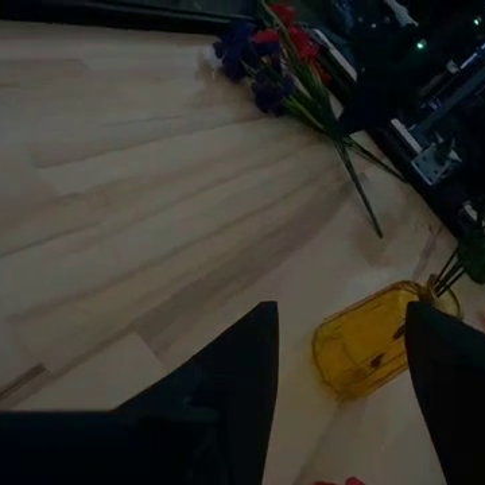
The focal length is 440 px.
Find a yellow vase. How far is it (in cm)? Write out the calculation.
Position in the image: (359, 342)
Endpoints: (357, 303), (396, 374)
Size in the image = sqrt((396 - 357)^2 + (374 - 303)^2) = 81 px
Real size: about 5.7 cm
Depth = focal length * real size / size in the image = 440 * 5.7 / 81 = 31.0 cm
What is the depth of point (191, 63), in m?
0.469
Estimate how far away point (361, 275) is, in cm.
45.5
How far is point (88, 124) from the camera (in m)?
0.324
